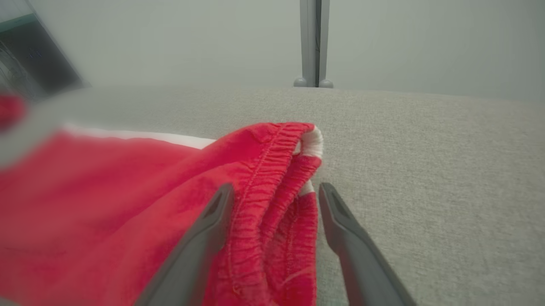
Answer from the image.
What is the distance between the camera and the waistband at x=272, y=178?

105 millimeters

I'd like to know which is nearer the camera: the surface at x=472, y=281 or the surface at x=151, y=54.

the surface at x=472, y=281

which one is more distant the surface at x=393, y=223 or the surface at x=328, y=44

the surface at x=328, y=44

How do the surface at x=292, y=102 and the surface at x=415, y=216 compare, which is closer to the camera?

the surface at x=415, y=216

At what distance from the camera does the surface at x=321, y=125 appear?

212 millimeters

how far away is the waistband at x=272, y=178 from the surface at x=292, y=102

177 millimeters

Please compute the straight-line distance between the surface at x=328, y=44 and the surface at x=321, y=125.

409 millimeters

